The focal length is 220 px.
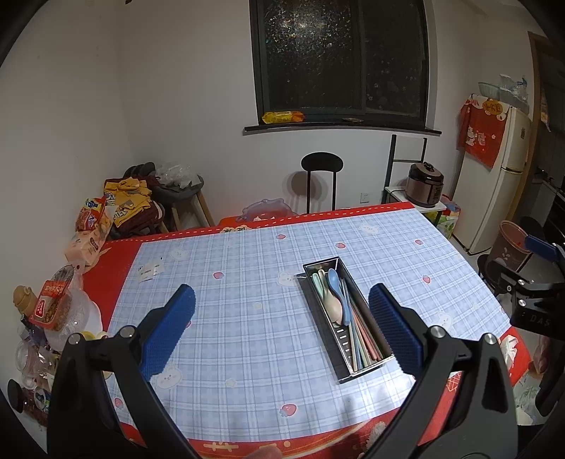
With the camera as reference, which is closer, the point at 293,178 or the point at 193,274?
the point at 193,274

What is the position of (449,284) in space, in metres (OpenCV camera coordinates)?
(0.460, 0.160, 0.454)

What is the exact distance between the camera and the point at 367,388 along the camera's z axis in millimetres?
295

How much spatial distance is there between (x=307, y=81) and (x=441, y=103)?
3.811 feet

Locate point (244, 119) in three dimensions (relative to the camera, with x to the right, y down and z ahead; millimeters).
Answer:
(-230, -646, 1188)

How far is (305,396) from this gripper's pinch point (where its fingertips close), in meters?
0.319

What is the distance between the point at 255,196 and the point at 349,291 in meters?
1.120

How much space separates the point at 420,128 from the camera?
4.521 feet

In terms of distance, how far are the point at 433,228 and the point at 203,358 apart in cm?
80.4

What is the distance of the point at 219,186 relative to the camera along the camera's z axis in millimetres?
1389

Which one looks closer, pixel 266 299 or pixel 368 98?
pixel 266 299

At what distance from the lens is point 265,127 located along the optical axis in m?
1.224

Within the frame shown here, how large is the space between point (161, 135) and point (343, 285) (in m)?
1.314

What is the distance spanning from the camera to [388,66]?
1164 mm

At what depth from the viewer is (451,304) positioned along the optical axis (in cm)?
40.4

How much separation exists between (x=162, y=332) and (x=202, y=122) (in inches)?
52.62

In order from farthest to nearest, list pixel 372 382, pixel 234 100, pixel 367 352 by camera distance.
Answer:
1. pixel 234 100
2. pixel 367 352
3. pixel 372 382

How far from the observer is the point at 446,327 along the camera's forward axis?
358 millimetres

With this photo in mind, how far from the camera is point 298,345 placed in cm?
38.9

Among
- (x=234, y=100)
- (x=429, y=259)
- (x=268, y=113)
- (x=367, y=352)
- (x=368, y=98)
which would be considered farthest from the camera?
(x=368, y=98)

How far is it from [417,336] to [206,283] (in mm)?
541

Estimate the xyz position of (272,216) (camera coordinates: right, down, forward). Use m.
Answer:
(-0.065, -0.068, 1.435)

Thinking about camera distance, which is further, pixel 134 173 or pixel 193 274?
pixel 134 173

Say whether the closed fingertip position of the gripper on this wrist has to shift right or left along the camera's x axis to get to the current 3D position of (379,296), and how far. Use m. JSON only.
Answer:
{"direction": "right", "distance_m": 0.049}

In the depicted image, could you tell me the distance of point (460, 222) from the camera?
5.091 ft

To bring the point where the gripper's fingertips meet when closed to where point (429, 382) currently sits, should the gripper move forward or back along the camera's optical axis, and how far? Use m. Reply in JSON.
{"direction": "back", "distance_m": 0.090}

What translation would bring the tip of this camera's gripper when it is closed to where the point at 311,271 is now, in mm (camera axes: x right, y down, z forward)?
(72, 76, 394)
